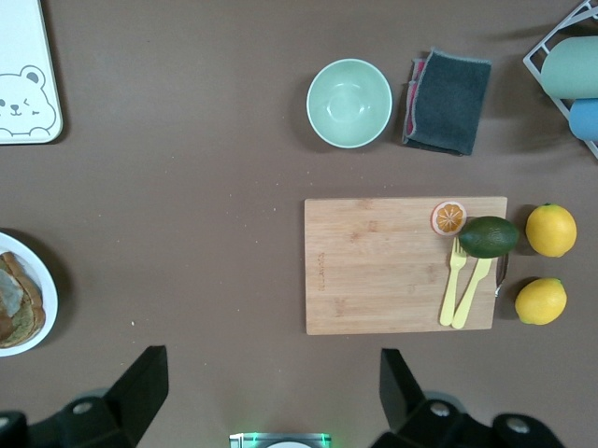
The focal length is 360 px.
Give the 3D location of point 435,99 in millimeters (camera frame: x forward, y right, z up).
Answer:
(536, 201, 189)

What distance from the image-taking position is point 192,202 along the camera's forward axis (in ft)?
1.919

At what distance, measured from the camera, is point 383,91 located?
50.5cm

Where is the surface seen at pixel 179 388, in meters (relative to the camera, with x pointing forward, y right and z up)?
(0.665, -0.225, -0.302)

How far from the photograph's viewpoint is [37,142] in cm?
55.2

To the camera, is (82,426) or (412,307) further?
(412,307)

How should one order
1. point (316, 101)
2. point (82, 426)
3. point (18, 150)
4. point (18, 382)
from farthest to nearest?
point (18, 382)
point (18, 150)
point (316, 101)
point (82, 426)

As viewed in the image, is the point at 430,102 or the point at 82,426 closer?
the point at 82,426

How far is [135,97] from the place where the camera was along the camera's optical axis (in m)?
0.546

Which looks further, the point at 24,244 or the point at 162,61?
the point at 24,244

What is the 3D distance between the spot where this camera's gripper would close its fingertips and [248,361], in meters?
0.531

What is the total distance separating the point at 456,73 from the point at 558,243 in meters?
0.305

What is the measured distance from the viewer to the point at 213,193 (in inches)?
22.92

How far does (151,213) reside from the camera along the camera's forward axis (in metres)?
0.588

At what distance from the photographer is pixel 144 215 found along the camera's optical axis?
1.930 feet

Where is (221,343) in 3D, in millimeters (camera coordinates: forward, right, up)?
(645, -142, -212)

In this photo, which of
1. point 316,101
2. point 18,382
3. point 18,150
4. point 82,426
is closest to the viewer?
point 82,426

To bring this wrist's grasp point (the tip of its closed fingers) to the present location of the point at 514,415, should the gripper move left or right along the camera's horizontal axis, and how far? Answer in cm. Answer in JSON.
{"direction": "right", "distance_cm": 7.1}

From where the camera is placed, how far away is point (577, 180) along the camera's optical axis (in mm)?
588

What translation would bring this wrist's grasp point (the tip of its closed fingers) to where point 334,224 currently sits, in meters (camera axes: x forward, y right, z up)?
(0.420, 0.064, 0.062)

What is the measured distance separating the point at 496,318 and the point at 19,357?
33.83 inches

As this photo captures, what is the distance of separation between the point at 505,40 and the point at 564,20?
8.6cm

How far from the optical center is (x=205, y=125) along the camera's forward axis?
55.8 centimetres

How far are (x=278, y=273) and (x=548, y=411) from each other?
0.591 m

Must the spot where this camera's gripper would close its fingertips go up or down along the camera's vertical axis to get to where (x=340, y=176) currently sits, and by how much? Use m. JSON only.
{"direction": "up", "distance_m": 0.138}

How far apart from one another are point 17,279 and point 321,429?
59.4 centimetres

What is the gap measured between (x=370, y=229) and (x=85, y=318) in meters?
0.517
